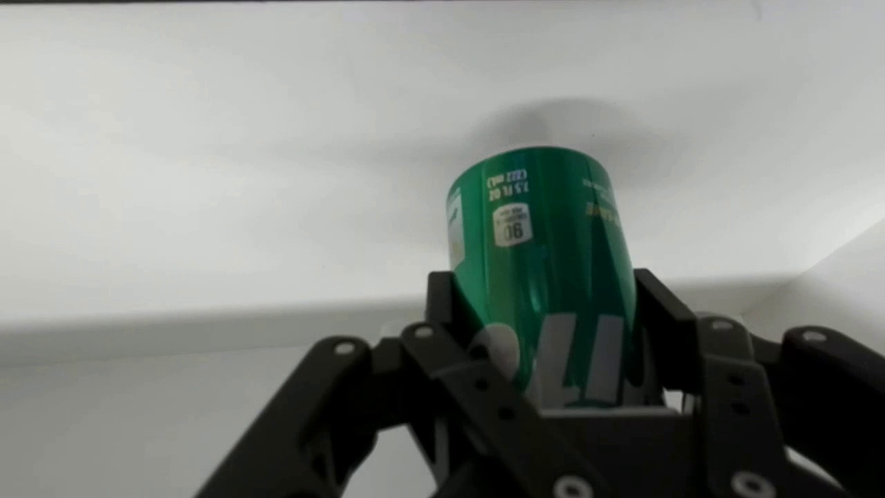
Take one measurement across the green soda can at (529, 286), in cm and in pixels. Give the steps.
True size ~ 4.8 cm
Endpoints: (467, 303), (629, 261)
Size in the image = sqrt((629 - 467)**2 + (303 - 261)**2) = 167 px
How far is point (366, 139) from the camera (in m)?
0.226
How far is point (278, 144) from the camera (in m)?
0.224
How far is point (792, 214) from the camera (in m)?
0.309
